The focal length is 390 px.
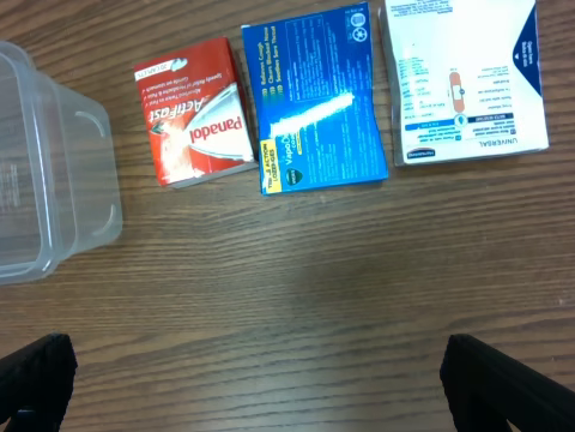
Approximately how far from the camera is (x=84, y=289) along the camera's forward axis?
0.307 meters

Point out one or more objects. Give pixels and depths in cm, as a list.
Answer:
- blue box (310, 99): 24.8 cm
- red Panadol box (194, 114): 25.9 cm

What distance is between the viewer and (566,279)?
0.270 metres

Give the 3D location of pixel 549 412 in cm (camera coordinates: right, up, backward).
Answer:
(4.1, -3.1, -6.5)

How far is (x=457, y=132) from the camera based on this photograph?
234 mm

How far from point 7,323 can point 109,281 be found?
0.107 metres

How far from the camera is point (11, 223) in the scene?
0.310 metres

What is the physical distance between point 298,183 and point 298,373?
144 mm

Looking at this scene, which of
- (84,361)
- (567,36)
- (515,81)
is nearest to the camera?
(515,81)

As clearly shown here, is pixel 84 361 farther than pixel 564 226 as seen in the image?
Yes

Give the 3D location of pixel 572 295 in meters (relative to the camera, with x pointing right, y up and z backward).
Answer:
(0.186, -0.052, -0.271)

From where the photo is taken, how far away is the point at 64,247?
0.211m

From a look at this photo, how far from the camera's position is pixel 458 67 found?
9.18 inches

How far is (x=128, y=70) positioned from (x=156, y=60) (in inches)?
1.90

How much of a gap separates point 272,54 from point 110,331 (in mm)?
247

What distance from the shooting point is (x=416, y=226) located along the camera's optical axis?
0.912 feet

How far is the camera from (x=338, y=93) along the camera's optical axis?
9.72 inches

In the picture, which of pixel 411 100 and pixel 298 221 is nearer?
pixel 411 100
